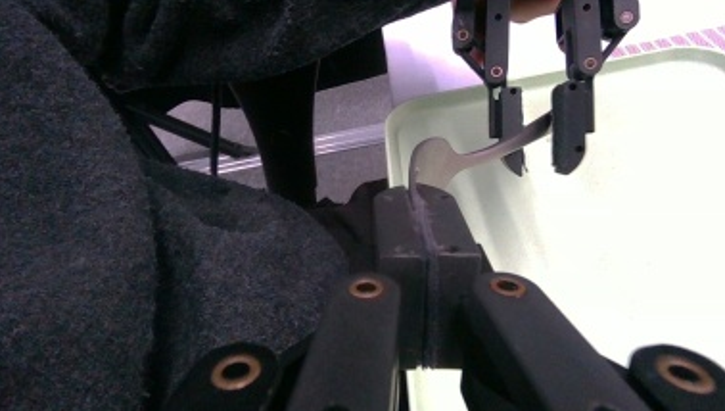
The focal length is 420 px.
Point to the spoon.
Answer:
(467, 160)

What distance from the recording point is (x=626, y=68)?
1.075 ft

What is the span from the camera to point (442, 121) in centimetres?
34.1

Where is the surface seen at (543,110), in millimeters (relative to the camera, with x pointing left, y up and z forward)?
(-144, 75, 324)

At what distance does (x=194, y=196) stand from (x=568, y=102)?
10.98 inches

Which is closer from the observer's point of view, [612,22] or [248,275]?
[612,22]

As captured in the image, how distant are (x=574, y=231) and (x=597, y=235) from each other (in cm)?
1.2

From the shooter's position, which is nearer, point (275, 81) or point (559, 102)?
point (559, 102)

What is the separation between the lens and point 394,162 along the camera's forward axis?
0.314m

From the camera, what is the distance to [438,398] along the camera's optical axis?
0.672 feet

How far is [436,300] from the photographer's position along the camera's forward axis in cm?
8.2

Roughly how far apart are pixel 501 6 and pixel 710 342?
184mm

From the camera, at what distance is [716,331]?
0.637 ft

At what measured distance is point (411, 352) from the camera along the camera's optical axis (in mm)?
83

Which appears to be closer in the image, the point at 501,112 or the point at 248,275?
the point at 501,112

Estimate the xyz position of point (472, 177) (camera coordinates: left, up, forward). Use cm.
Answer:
(-7.9, 2.0, 29.4)

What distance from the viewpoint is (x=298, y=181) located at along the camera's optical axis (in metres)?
0.536

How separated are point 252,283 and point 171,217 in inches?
2.40
